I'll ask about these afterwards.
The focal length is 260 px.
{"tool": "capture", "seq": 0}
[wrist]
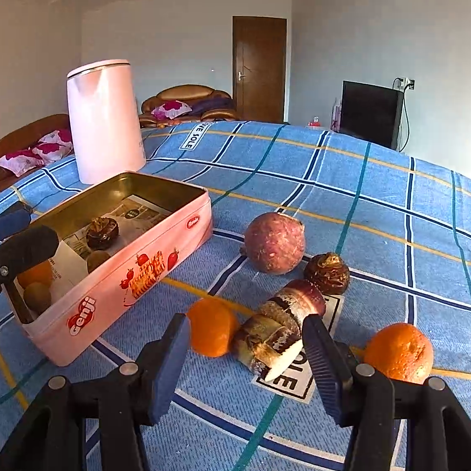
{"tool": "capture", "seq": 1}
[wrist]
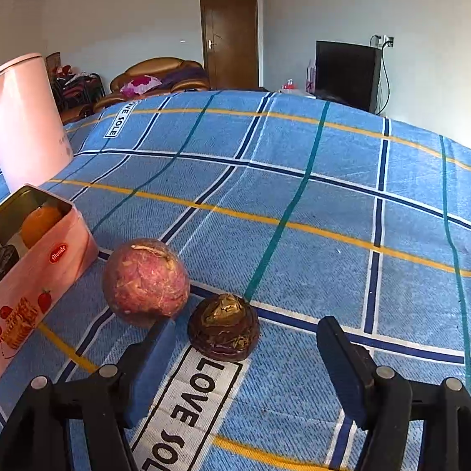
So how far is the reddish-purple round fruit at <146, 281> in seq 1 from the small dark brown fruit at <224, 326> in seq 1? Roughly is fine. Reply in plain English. About 44 mm, straight-line.
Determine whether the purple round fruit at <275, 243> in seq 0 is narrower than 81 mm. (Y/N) Y
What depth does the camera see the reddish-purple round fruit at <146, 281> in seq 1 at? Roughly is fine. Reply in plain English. I'd estimate 117 mm.
